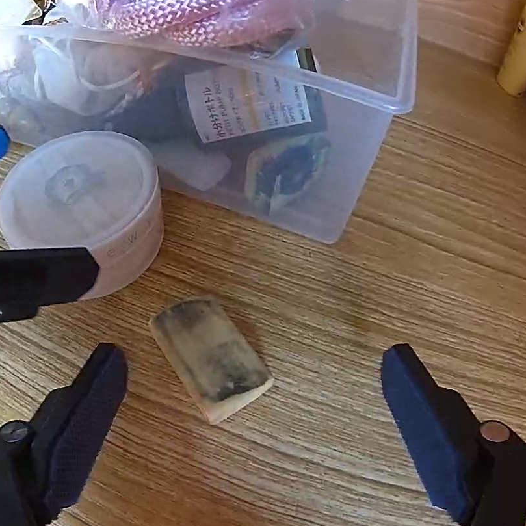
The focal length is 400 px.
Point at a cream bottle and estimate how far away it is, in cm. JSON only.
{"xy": [525, 39], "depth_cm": 23.3}
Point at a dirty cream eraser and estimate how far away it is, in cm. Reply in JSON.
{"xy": [212, 356], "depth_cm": 12.0}
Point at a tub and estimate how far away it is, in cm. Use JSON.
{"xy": [82, 205], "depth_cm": 13.1}
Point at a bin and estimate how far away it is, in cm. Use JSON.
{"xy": [361, 89], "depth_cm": 10.4}
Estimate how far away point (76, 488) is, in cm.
7.0
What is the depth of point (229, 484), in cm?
10.7
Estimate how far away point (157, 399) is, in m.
0.122
